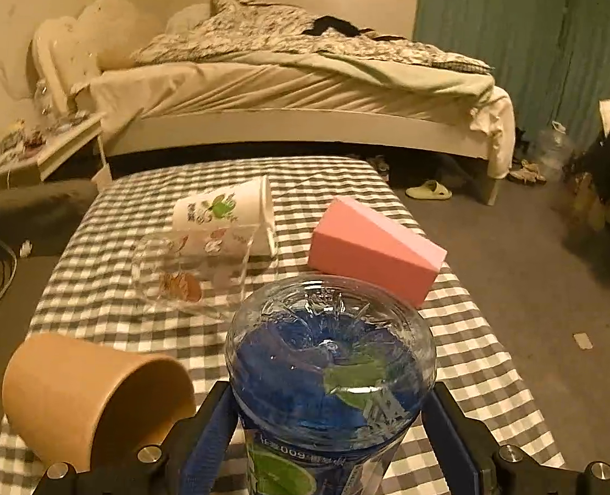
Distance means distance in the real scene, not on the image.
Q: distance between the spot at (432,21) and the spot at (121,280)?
Best guess: 311.0 centimeters.

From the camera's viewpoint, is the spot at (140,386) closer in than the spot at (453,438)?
No

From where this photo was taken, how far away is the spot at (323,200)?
Estimated at 39.5 centimeters.

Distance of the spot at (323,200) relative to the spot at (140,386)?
Just about 28.9 centimeters.

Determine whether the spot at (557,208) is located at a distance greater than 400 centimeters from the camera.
No

